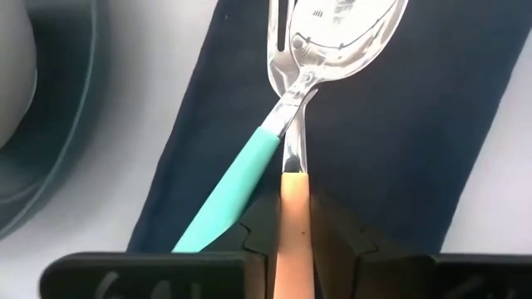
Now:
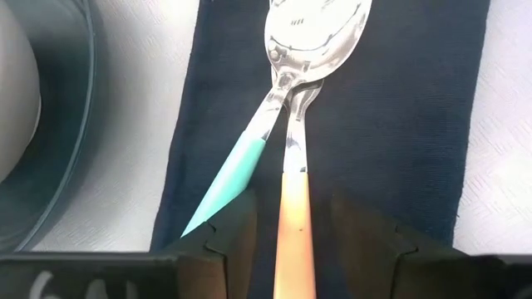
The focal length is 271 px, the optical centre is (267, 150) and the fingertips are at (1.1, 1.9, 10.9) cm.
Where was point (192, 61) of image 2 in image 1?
[198, 67]
